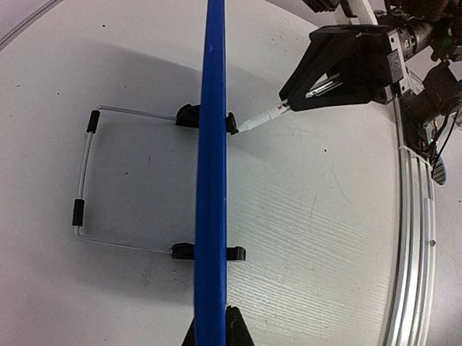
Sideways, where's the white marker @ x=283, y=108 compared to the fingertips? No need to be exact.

Looks like 5 cm right.

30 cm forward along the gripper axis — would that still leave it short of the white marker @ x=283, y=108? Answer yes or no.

no

